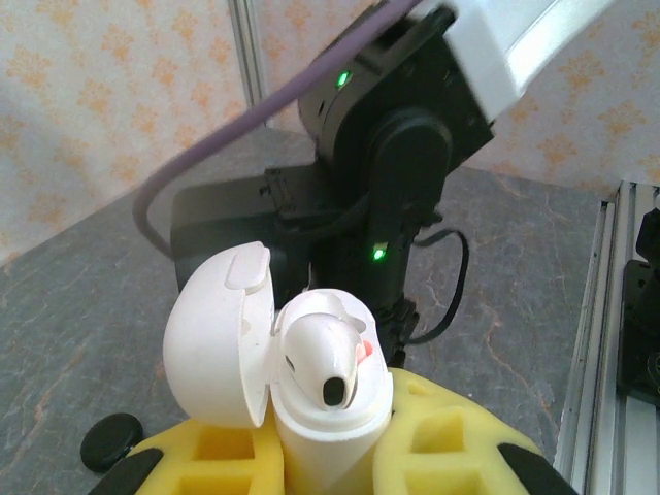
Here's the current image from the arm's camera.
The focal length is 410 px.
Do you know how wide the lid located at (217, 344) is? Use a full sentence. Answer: From the image, the width of the lid located at (217, 344) is estimated at 1.7 cm.
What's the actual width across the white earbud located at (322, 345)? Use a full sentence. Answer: The breadth of the white earbud located at (322, 345) is about 1.3 cm.
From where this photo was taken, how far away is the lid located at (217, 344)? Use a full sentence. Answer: The estimated depth of the lid located at (217, 344) from the camera is 5.8 cm.
